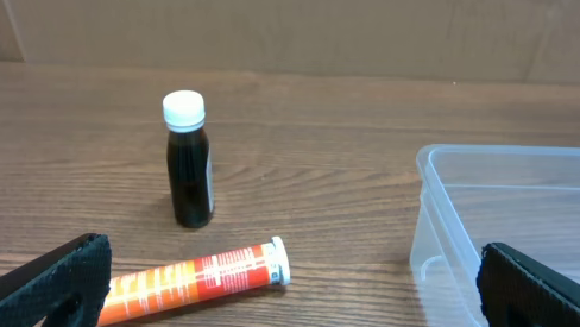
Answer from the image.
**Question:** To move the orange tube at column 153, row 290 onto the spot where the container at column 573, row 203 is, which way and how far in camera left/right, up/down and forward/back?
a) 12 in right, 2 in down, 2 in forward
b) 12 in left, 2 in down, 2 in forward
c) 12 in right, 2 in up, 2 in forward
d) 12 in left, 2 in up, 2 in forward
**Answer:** c)

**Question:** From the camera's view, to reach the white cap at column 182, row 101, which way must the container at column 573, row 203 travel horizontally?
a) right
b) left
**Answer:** b)

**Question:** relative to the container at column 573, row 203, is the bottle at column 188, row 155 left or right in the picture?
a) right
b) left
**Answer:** b)

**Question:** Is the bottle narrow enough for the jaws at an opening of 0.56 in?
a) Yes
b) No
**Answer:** b)

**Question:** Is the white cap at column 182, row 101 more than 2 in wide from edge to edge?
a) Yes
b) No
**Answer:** b)

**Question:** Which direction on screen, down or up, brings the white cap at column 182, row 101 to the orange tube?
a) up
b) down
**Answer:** b)

